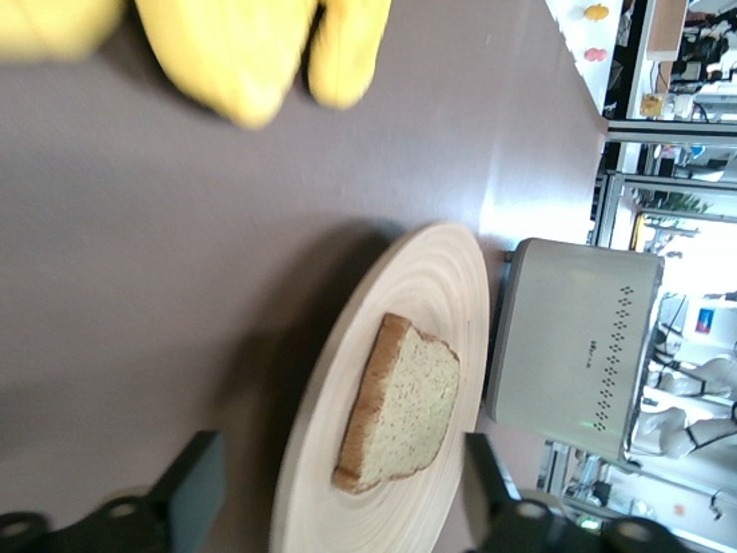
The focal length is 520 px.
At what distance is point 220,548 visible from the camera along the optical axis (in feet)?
0.85

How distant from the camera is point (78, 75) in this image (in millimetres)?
160

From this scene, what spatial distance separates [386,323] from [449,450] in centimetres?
20.9

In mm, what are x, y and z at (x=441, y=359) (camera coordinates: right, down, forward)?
(47, 54, 334)

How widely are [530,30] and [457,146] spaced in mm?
223

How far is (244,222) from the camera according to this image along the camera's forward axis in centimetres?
23.6

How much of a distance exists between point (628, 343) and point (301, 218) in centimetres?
41.2

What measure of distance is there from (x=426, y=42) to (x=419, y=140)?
6.6 cm

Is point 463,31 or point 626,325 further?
point 626,325

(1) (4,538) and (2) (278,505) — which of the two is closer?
(1) (4,538)

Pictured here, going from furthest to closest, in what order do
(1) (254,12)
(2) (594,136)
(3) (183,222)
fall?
(2) (594,136), (3) (183,222), (1) (254,12)

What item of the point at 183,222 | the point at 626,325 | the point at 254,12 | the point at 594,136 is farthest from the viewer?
the point at 594,136

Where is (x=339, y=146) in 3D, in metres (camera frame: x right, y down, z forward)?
(-0.016, -0.072, 0.288)

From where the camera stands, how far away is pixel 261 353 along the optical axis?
26.1 cm

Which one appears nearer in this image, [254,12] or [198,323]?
[254,12]

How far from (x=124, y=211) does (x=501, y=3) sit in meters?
0.42

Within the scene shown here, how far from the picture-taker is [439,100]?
1.276ft

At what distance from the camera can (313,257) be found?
11.24 inches

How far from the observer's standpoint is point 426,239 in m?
0.29

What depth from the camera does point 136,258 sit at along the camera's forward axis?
0.19 m

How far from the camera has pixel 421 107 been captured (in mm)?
365

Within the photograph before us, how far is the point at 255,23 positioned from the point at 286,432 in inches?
8.19

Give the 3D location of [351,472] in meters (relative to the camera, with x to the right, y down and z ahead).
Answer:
(-0.009, 0.101, 0.268)
